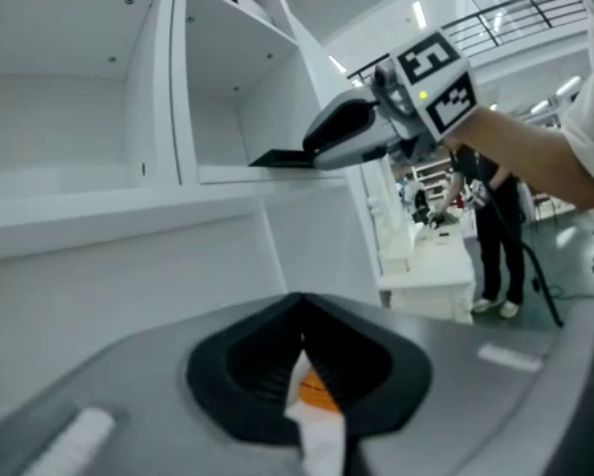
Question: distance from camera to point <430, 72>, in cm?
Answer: Roughly 11.7 centimetres

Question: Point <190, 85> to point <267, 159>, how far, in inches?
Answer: Roughly 14.5 inches

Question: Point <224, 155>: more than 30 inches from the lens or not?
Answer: Nope

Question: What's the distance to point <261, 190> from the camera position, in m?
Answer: Roughly 0.198 metres

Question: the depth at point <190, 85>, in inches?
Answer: Roughly 13.5 inches

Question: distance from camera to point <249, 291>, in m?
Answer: Roughly 0.460 metres

